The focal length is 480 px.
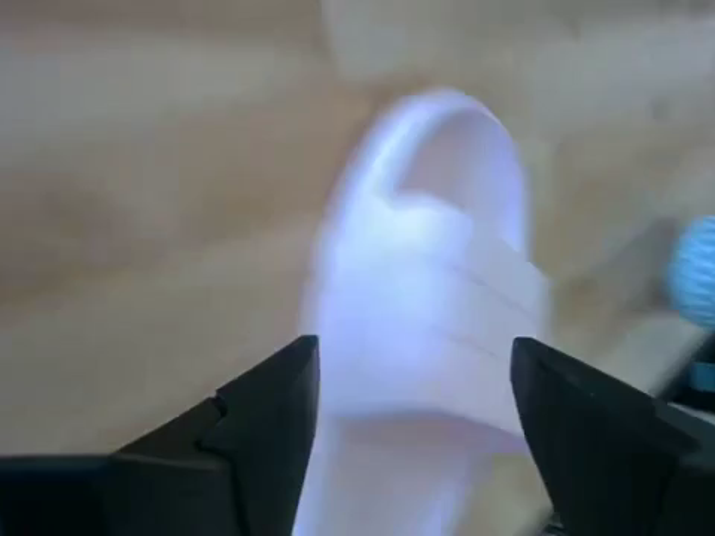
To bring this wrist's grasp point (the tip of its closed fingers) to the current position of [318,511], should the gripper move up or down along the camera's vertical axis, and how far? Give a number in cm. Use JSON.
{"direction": "down", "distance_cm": 7.9}

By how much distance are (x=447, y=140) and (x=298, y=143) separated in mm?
68

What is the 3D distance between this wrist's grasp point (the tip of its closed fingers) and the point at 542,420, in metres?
0.031

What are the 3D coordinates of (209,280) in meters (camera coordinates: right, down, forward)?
(-0.050, 0.004, 0.164)

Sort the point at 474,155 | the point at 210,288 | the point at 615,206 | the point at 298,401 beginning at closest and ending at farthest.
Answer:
the point at 298,401, the point at 210,288, the point at 474,155, the point at 615,206

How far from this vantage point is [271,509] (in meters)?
0.074

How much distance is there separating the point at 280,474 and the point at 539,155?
21.5cm

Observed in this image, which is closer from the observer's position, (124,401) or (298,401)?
(298,401)

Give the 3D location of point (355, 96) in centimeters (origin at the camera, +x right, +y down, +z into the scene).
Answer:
(-0.1, -6.5, 18.2)

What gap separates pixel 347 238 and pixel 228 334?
0.056 m

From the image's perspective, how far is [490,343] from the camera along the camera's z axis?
0.205 metres

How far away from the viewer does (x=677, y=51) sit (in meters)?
0.298

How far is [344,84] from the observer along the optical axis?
179mm

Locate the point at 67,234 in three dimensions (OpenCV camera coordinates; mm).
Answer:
(-84, -10, 141)

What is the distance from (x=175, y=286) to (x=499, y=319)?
13.2cm

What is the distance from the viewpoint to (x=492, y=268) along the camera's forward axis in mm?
202

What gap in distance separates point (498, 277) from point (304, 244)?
0.278 ft

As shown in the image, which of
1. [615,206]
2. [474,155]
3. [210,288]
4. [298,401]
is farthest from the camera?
[615,206]

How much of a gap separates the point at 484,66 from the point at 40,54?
0.167 metres

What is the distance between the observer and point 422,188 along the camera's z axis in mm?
202

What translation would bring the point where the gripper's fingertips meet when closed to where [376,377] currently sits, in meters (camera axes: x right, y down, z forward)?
(-0.006, 0.022, 0.077)

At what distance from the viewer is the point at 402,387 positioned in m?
0.188

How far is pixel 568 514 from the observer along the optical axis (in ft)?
0.264

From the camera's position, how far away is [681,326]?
0.358 metres

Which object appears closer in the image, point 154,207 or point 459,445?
point 154,207

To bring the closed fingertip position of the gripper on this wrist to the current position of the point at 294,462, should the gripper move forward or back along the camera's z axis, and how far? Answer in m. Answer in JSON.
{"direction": "back", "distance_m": 0.024}
